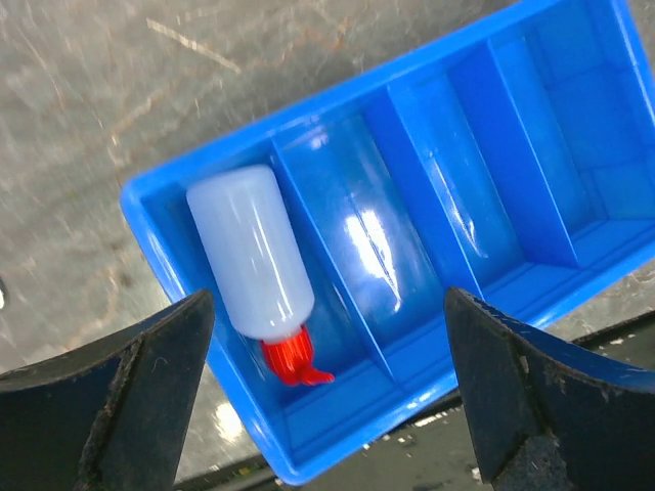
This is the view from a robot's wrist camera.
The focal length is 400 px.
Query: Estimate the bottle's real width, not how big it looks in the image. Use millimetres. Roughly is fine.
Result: Roughly 56 millimeters.
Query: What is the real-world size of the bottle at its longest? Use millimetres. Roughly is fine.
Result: Roughly 147 millimeters.
